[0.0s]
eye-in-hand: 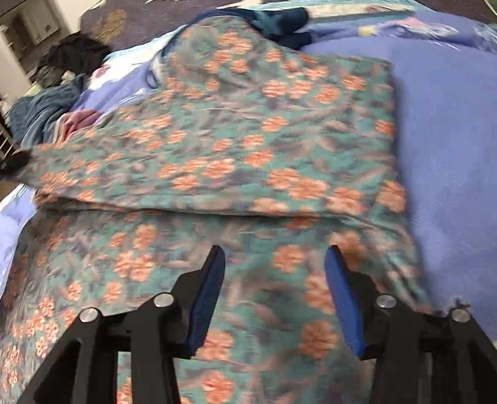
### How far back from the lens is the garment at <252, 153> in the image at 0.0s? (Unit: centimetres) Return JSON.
{"value_cm": 17.7}

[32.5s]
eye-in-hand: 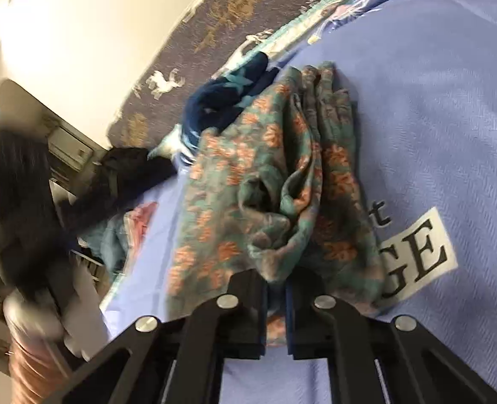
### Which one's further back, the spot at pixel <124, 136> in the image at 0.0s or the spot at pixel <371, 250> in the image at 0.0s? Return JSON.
{"value": "spot at pixel <124, 136> in the image at 0.0s"}

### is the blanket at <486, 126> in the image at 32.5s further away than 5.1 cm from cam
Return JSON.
{"value": true}

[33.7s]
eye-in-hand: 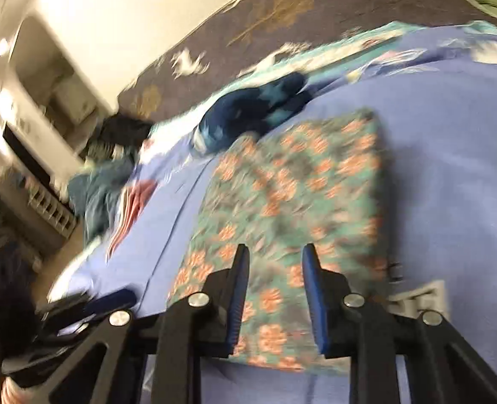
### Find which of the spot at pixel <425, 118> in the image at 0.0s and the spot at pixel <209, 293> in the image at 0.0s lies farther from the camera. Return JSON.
{"value": "spot at pixel <425, 118> in the image at 0.0s"}

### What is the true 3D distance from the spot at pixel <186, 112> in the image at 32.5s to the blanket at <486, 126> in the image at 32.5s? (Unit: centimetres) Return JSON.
{"value_cm": 44.1}

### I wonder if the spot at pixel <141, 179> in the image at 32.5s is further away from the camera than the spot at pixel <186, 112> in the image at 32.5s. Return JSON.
{"value": false}

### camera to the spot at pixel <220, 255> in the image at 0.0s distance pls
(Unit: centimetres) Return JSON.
{"value_cm": 11.6}

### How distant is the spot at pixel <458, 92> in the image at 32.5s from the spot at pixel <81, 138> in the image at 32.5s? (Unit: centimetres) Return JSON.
{"value_cm": 461.4}

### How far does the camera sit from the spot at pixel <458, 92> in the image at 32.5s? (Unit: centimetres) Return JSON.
{"value_cm": 12.5}

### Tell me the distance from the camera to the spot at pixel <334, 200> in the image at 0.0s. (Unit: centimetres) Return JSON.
{"value_cm": 13.3}

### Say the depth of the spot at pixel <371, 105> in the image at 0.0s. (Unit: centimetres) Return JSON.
{"value_cm": 16.7}

